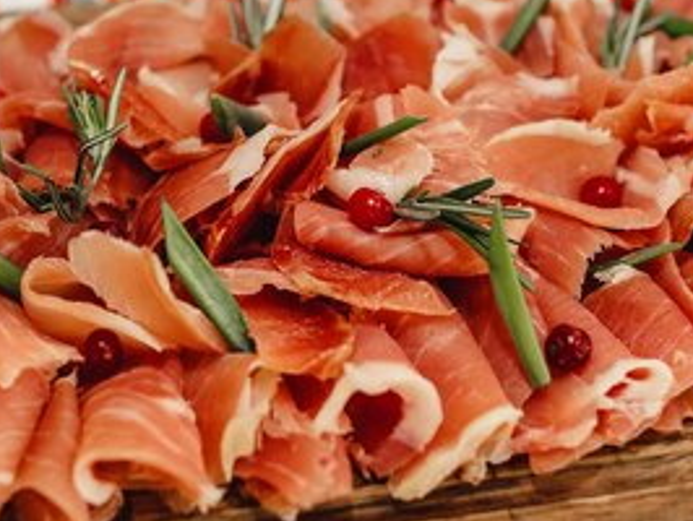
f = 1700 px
need width of the leafy green vegetable near (x=514, y=303)
In centimetres, please. Tell me briefly.
=> The leafy green vegetable near (x=514, y=303) has a width of 1.0 cm.
I want to know how far the leafy green vegetable near (x=514, y=303) is from the camera. In centimetres, please. Tell me briefly.
=> The range from the camera to the leafy green vegetable near (x=514, y=303) is 51.5 cm.
